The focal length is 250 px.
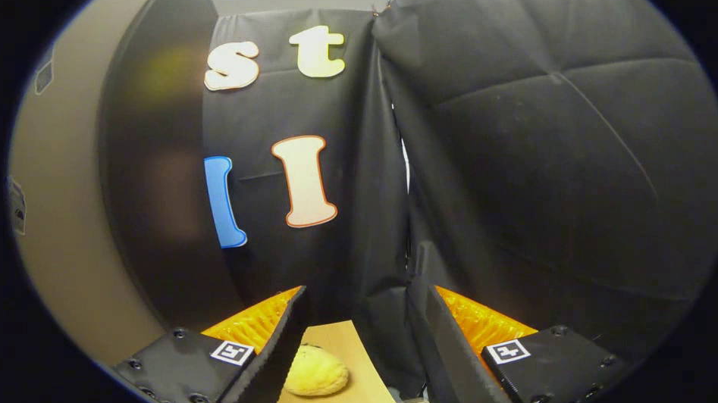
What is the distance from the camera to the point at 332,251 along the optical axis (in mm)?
778

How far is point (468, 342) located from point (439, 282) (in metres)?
0.76

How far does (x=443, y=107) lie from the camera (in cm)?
51.4

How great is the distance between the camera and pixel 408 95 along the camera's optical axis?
655mm

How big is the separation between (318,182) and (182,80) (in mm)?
510

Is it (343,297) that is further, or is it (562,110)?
(343,297)

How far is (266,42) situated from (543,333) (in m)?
0.98

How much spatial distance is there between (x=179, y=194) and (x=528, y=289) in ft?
2.39

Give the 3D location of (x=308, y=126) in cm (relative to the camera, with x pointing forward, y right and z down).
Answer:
(71.5, -15.9, -26.6)

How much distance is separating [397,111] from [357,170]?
0.842 ft

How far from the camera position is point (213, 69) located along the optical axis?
572mm

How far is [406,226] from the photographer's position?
0.81 metres

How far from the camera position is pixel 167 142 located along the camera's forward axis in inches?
12.30

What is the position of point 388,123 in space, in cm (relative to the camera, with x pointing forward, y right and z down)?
(76.1, 9.7, -29.4)

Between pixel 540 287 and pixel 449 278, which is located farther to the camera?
pixel 449 278

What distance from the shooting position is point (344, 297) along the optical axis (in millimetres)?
810

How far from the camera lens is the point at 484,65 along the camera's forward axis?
1.146ft

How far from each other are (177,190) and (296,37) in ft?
2.35

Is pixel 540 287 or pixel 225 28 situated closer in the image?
pixel 540 287

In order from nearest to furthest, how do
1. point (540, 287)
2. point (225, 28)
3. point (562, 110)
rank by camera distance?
point (562, 110)
point (540, 287)
point (225, 28)

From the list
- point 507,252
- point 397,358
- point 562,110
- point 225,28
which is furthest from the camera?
point 397,358

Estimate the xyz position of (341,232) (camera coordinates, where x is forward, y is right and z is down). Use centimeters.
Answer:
(78.1, -5.7, 11.4)

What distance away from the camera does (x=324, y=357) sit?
46.8 cm
